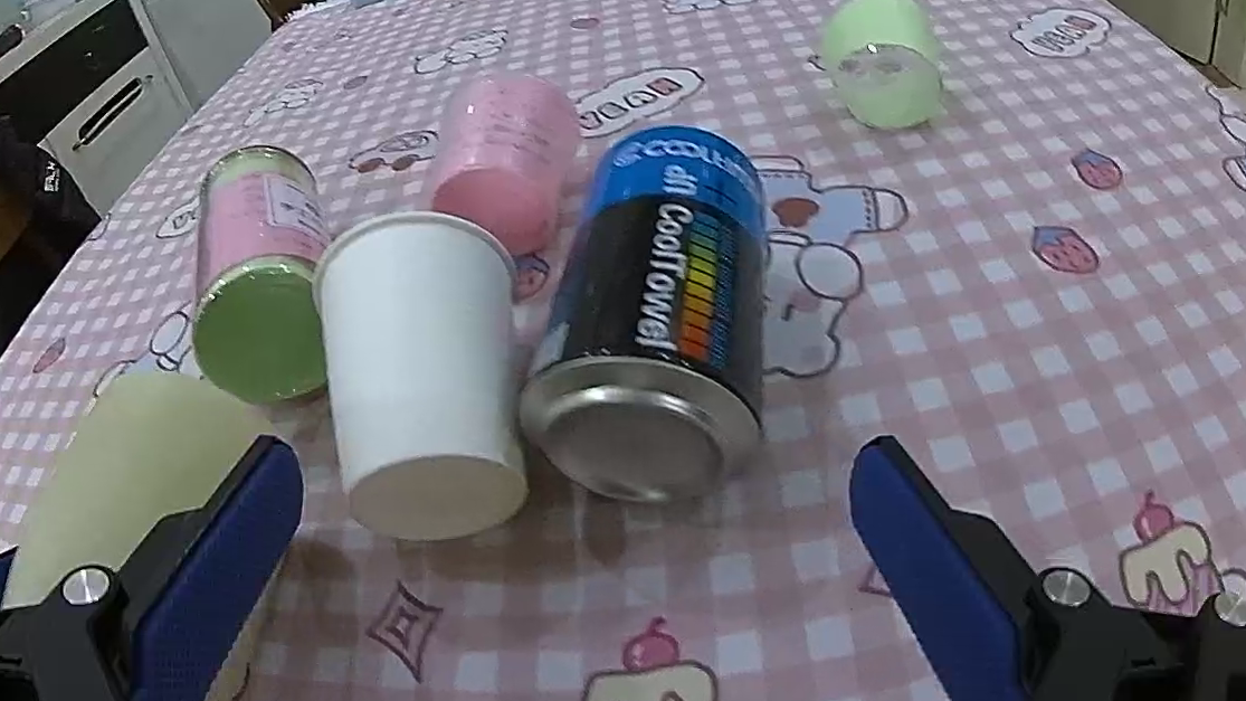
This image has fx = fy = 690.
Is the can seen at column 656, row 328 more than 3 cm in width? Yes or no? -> yes
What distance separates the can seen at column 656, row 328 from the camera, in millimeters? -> 168 mm
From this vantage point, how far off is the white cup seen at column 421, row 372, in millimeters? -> 189 mm
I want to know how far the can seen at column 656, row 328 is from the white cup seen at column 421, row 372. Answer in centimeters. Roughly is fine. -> 7 cm
